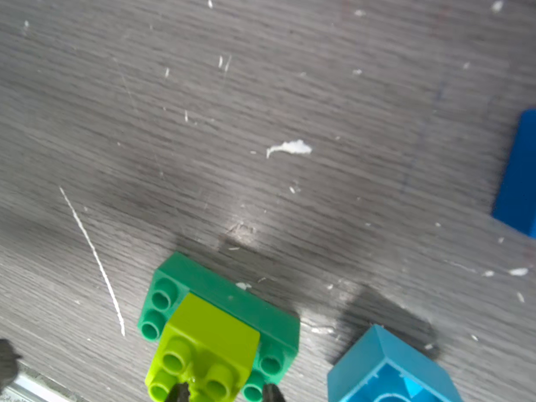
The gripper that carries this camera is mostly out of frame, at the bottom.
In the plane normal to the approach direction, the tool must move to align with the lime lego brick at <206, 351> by 1 cm left and 1 cm up.
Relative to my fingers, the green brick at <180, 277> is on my left.
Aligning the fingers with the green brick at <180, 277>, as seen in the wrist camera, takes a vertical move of 2 cm up.
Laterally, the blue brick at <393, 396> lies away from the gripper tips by 6 cm right.
